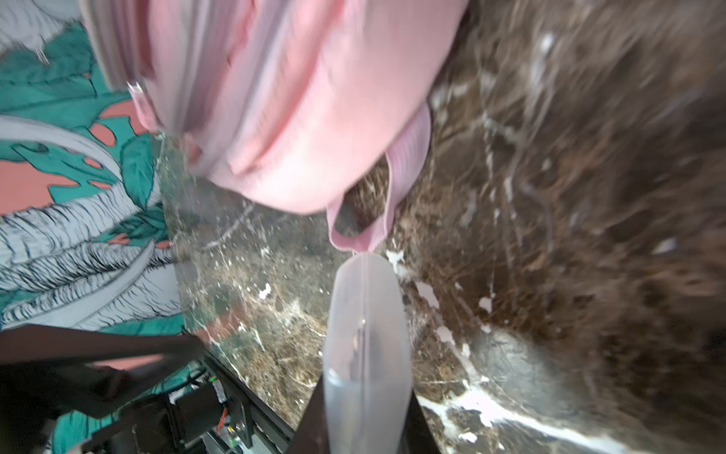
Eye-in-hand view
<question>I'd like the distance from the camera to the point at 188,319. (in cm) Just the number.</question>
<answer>56.3</answer>
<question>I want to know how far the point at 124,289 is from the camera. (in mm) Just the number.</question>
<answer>572</answer>
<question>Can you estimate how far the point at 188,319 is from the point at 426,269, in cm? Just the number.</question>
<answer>61.9</answer>
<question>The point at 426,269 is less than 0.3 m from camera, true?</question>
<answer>yes</answer>
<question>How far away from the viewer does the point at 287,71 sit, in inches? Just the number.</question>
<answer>3.7</answer>
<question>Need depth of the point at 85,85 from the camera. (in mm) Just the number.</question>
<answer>543</answer>
